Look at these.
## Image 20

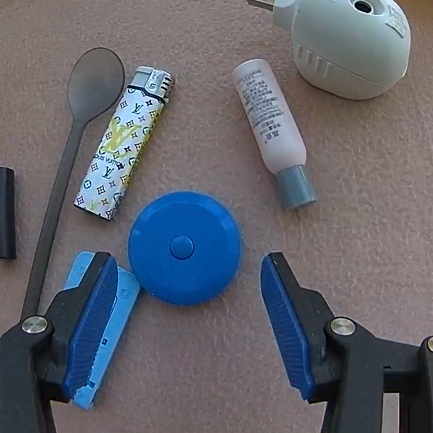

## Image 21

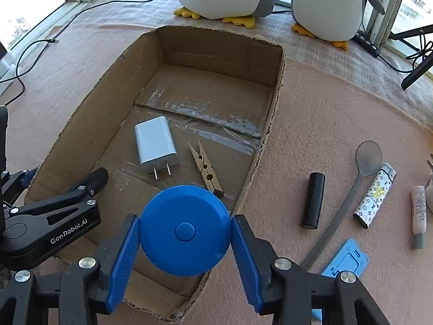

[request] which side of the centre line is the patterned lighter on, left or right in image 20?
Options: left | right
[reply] left
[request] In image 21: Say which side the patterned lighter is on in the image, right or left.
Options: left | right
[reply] right
